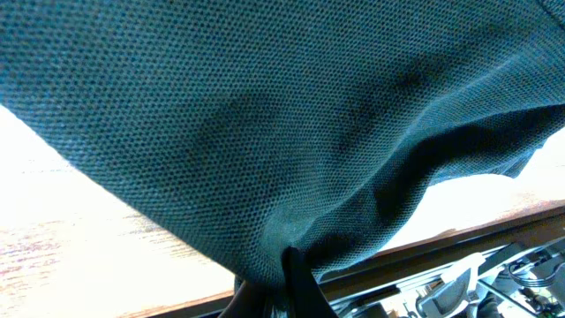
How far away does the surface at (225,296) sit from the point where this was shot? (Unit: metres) about 0.161m
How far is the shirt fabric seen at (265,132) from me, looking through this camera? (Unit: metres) about 0.072m
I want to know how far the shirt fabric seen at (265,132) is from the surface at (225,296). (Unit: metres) about 0.126m
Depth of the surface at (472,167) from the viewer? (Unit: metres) about 0.117m
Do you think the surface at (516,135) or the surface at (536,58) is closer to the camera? the surface at (536,58)
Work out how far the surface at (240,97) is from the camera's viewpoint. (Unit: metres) about 0.066m
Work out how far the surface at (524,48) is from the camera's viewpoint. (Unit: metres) about 0.090m
